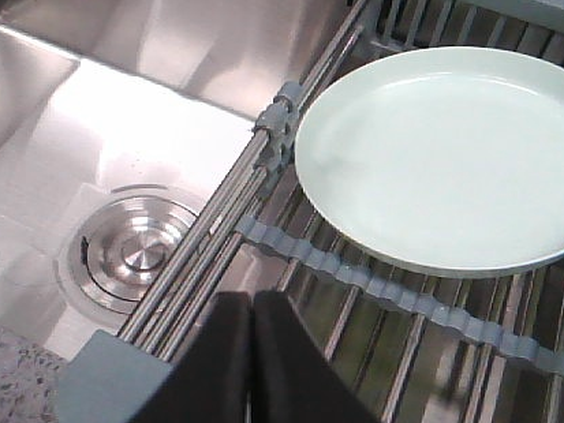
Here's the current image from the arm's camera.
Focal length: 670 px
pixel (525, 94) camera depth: 40.9 cm
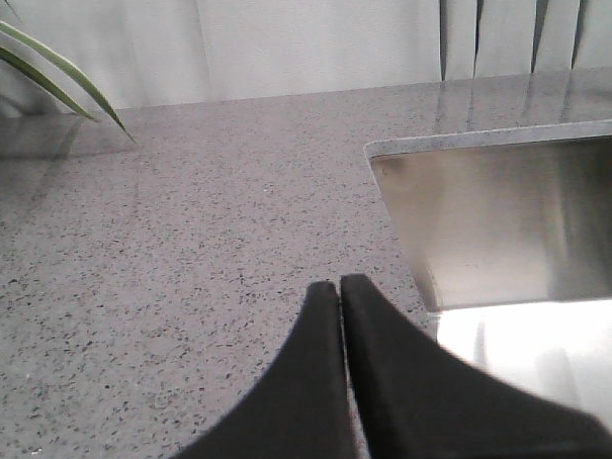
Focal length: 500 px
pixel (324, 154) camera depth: 44.6 cm
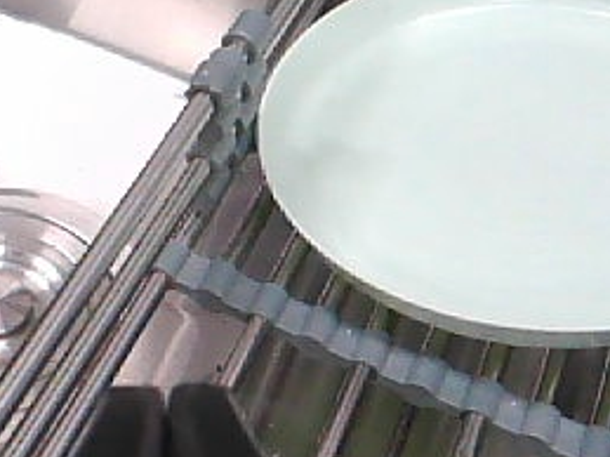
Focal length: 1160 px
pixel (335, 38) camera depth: 41.6 cm
